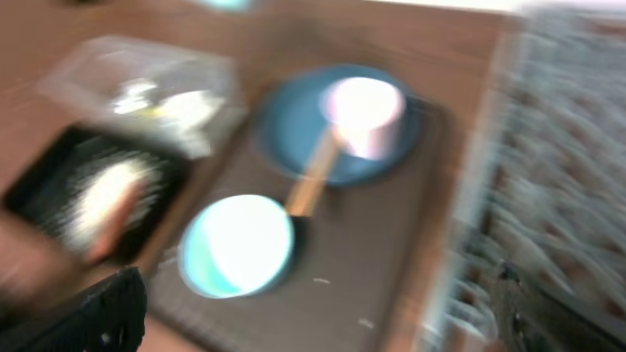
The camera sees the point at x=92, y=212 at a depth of 52.7 cm.
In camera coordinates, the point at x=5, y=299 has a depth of 47.8 cm.
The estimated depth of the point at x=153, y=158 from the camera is 56.0 cm.
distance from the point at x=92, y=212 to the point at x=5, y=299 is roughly 15.1 cm
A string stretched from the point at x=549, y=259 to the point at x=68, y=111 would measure 82.5 cm.
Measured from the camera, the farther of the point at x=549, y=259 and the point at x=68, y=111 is the point at x=68, y=111.
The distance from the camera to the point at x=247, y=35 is 69.8 cm.
